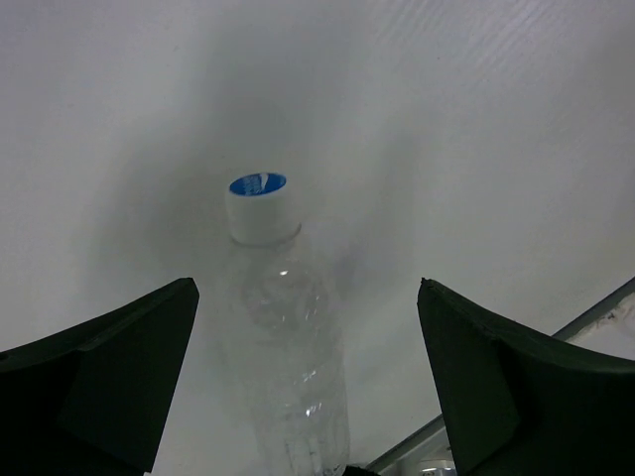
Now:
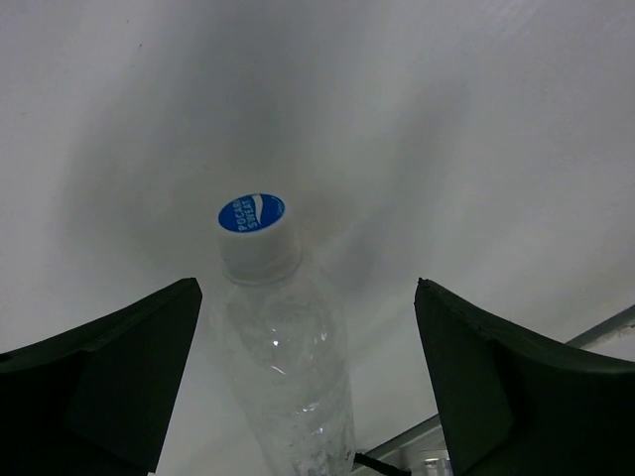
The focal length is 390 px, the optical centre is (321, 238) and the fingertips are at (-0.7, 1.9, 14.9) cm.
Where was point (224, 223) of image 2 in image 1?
[234, 190]
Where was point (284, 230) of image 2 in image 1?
[284, 199]
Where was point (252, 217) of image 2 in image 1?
[258, 186]
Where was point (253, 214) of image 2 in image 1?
[259, 185]
